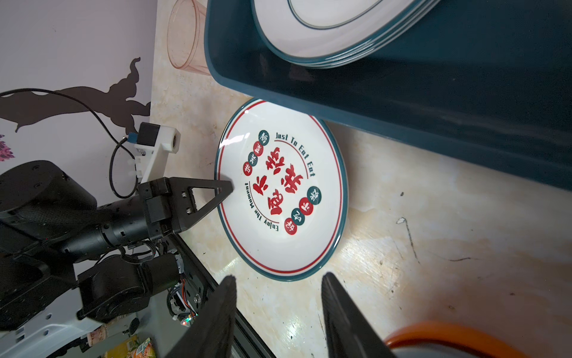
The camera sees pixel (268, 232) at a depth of 0.259 metres.
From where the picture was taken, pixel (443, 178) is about 0.149 metres away.
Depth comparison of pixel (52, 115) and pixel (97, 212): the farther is pixel (52, 115).
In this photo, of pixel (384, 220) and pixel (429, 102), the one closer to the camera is pixel (429, 102).
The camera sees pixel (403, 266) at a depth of 0.169 metres.
